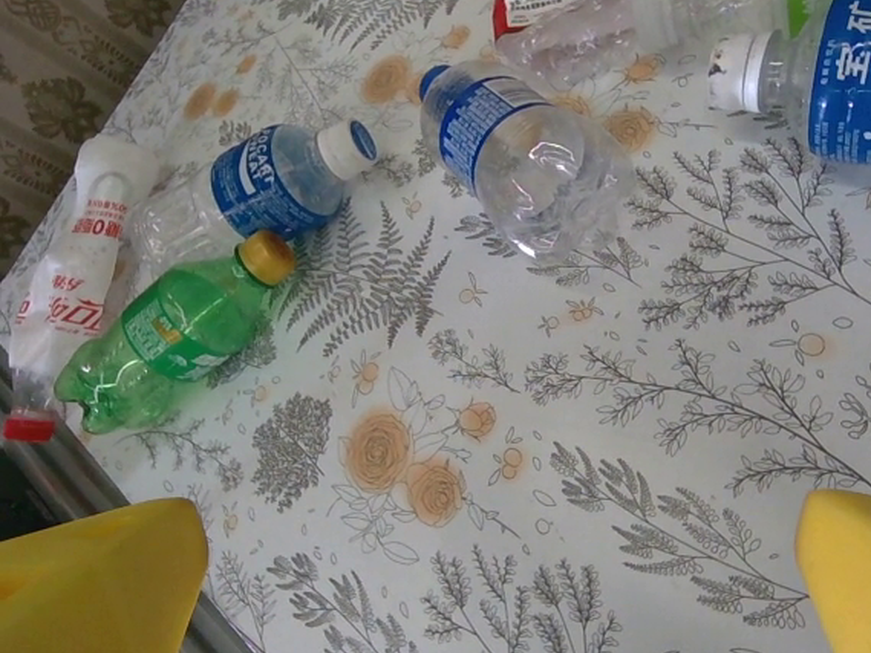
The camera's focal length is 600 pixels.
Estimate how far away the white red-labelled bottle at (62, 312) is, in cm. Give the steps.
Actual size ≈ 23.4 cm
Opposite edges: (14, 440), (127, 144)
Size in pixels = √((127 - 14)² + (440 - 144)²) = 317 px
Depth = focal length · actual size / size in pixels = 600 · 23.4 / 317 = 44.3 cm
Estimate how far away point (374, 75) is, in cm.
41.7
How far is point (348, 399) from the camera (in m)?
0.32
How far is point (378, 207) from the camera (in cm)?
36.5
